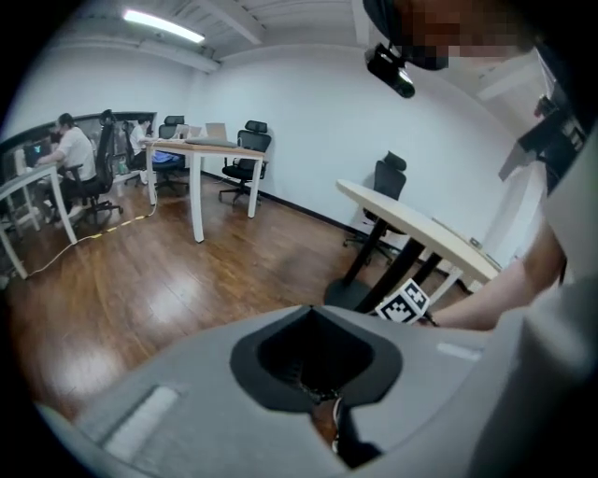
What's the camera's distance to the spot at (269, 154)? 73.2 in.
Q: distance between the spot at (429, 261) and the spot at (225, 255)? 53.5 in.
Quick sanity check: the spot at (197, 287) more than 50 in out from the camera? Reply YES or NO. NO.
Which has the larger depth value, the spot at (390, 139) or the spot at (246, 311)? The spot at (390, 139).
